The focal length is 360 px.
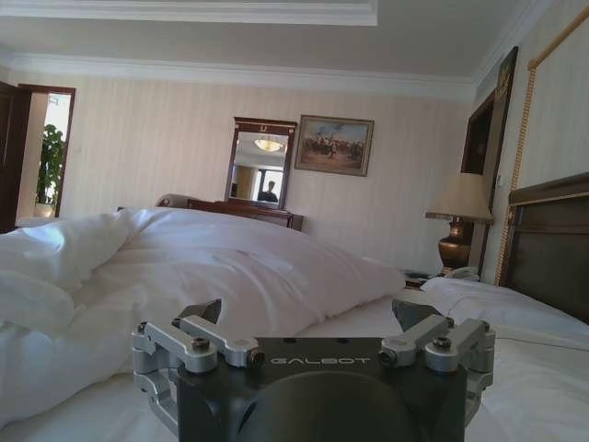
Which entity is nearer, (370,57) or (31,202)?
(370,57)

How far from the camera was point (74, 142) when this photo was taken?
4.694 meters

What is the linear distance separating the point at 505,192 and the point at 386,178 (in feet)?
5.327

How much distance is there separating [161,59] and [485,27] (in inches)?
135.86

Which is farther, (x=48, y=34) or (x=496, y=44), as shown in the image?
(x=48, y=34)

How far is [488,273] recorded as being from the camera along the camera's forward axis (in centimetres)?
234.1

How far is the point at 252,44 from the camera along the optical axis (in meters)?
3.583

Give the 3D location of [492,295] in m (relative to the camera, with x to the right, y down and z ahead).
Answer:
(0.826, 0.293, 1.466)

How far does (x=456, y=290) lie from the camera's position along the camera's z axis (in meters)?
1.513

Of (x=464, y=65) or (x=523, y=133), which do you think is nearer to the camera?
(x=523, y=133)

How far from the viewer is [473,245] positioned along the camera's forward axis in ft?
8.817

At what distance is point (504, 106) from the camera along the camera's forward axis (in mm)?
2502

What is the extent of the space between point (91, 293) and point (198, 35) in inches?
140.57

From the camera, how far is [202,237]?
862 millimetres

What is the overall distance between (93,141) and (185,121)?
52.13 inches

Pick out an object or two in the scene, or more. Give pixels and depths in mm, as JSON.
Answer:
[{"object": "heaped duvet", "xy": [185, 267], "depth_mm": 772}]

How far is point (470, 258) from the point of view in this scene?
2.705 m

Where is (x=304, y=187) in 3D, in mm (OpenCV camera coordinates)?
(148, -402, 4017)
